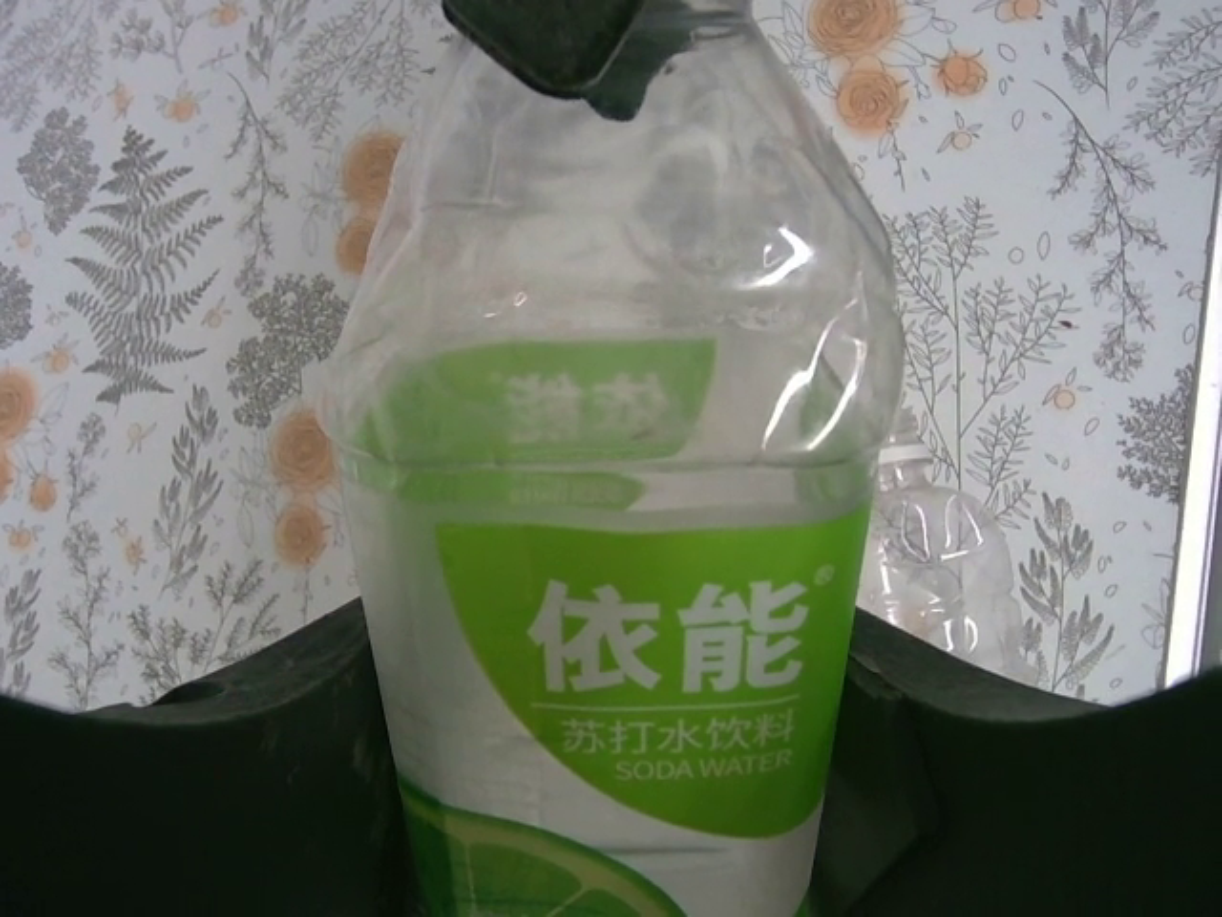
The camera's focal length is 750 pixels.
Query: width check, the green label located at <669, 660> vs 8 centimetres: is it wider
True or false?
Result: False
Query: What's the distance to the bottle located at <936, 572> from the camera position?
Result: ~30.1 centimetres
